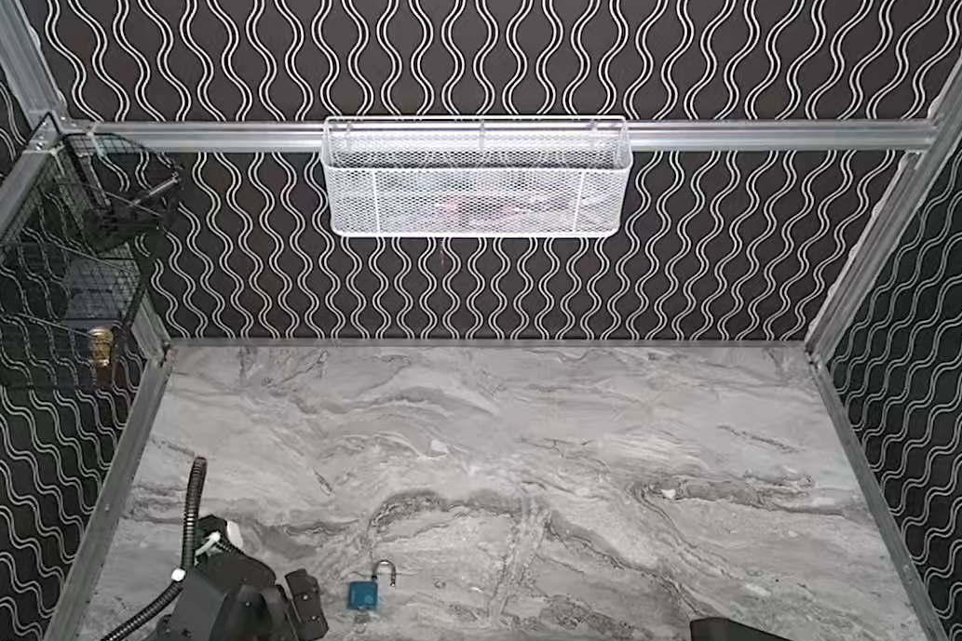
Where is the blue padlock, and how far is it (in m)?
(368, 595), 0.923 m
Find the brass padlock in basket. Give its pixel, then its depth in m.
(99, 335), 0.823 m
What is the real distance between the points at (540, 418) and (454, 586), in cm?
32.4
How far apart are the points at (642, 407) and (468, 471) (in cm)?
31.2
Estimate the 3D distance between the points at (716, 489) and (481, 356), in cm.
43.6
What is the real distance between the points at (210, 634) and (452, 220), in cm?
59.7
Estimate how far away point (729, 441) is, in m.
1.095
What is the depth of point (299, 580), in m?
0.669
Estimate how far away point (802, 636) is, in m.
0.907
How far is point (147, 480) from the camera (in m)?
1.043
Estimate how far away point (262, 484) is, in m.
1.048
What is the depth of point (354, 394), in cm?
115.3
